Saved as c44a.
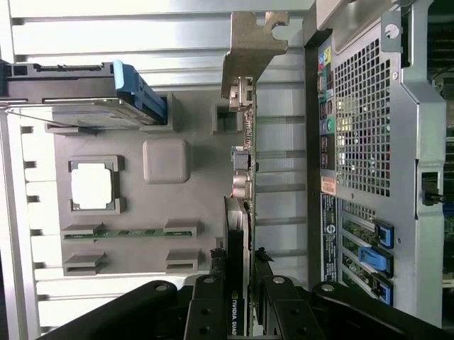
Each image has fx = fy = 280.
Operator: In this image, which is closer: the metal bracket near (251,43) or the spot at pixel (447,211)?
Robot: The metal bracket near (251,43).
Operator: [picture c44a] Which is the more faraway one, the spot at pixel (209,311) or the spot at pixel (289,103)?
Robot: The spot at pixel (289,103).
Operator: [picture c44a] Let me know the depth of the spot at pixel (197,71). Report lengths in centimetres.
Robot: About 31.9cm.
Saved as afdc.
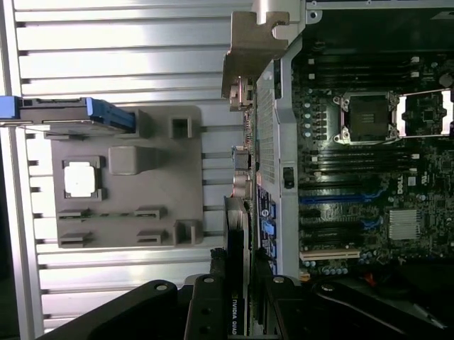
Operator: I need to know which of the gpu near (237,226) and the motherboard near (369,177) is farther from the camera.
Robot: The motherboard.
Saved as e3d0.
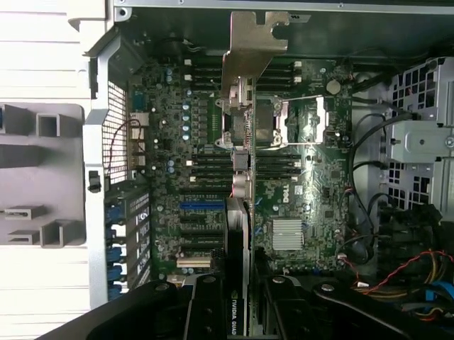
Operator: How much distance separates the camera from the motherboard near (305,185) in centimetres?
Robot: About 40.0cm.
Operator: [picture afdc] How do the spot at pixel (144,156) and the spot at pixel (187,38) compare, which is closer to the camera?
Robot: The spot at pixel (144,156).
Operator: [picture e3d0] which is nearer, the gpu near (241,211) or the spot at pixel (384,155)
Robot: The gpu near (241,211).
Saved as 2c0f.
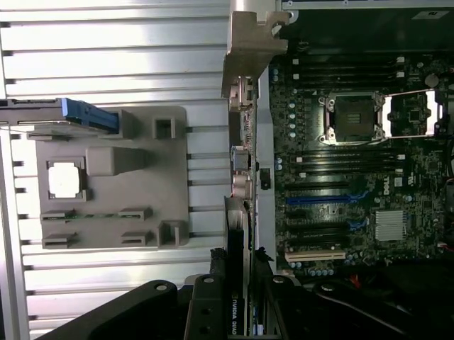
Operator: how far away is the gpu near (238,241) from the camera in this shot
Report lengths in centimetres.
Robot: About 14.0cm.
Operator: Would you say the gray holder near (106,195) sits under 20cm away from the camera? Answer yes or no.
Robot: No.
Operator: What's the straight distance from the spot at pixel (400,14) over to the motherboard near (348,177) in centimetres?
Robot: About 21.2cm.
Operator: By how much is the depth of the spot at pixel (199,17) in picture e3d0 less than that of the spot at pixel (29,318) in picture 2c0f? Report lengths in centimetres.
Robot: 17.3cm.
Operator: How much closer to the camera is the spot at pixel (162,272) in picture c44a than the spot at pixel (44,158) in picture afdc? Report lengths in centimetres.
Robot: 9.0cm.
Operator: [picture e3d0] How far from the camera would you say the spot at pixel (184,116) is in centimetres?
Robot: About 38.1cm.
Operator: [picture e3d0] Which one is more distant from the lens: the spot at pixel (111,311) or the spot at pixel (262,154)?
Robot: The spot at pixel (262,154).
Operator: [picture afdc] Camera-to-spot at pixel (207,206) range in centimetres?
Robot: About 42.7cm.
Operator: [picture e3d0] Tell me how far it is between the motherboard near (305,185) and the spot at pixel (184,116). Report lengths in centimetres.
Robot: About 19.5cm.
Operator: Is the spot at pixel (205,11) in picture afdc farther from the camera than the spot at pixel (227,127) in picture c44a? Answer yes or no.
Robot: Yes.
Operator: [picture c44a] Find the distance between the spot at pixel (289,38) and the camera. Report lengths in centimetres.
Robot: About 31.8cm.
